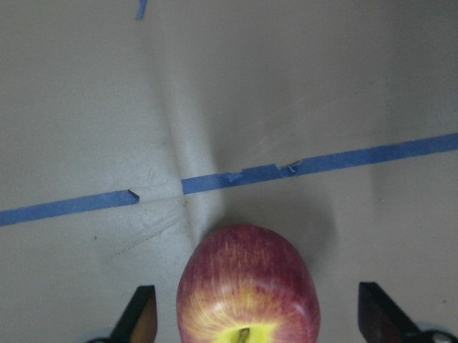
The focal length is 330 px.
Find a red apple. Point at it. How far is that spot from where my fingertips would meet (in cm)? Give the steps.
Where the fingertips would meet: at (254, 291), depth ≈ 16.0 cm
Red apple: at (247, 289), depth ≈ 15.4 cm
Forward = object depth - fingertip depth = 15.4 - 16.0 = -0.6 cm
Right of the fingertips ≈ -0.4 cm
Down from the fingertips ≈ -0.3 cm
Distance = √(forward² + right² + down²) = √((-0.6)² + (-0.4)² + (-0.3)²) = 0.8 cm
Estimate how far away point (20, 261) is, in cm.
22.7
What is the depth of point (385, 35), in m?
0.18
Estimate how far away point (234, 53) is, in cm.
18.5
